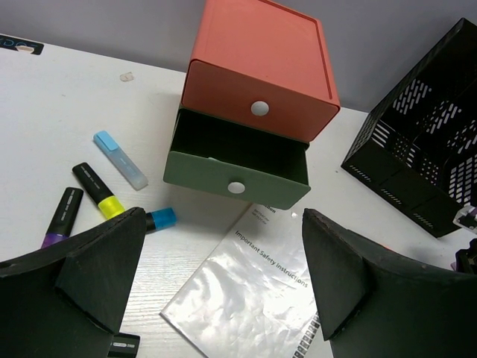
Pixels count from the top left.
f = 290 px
Need the left-right offset of the yellow-capped highlighter wrt the fingertips. Answer in centimetres. Return JSON. Positive means right.
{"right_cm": -19.3}

How far does the TCP still need to travel forward to reach the level of the yellow-capped highlighter in centimetres? Return JSON.
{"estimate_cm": 17.5}

